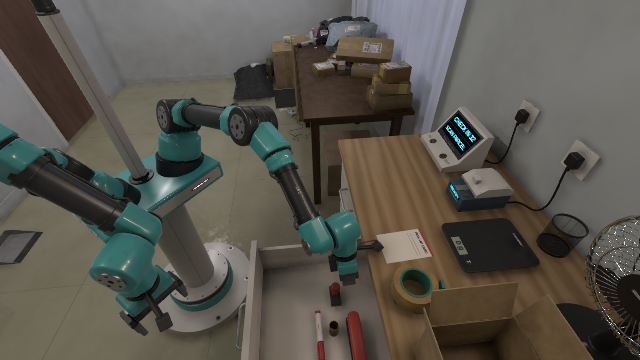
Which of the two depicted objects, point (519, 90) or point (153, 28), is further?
point (153, 28)

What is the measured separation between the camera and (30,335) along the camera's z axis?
1519mm

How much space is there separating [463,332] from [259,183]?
6.259 feet

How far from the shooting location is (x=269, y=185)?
2.32m

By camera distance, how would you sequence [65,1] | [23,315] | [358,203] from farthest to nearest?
[65,1], [23,315], [358,203]

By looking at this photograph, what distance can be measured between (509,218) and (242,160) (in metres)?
2.07

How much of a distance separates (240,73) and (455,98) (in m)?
2.85

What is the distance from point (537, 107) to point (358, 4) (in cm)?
236.2

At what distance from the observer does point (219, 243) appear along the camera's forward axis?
186.4cm

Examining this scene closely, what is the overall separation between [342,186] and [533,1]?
93.7 cm

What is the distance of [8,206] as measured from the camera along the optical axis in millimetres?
2158

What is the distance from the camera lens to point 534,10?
3.075 feet

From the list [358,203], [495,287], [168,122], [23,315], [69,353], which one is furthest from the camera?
[23,315]

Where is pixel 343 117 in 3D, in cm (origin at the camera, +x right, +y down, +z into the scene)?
(12.9, -34.2, 162.1)

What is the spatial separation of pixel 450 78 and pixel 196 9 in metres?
3.04

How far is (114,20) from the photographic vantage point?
3272mm

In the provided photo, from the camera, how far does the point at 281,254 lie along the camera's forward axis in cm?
96.5

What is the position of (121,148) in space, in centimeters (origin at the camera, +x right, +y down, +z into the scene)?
(-69.4, -11.0, 103.5)

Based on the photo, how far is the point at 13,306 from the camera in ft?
5.36

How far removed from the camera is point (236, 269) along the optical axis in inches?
67.96

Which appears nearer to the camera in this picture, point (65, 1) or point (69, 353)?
point (69, 353)

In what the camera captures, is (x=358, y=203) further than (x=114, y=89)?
No

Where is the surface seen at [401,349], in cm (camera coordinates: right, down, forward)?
(18.4, 38.2, 66.8)
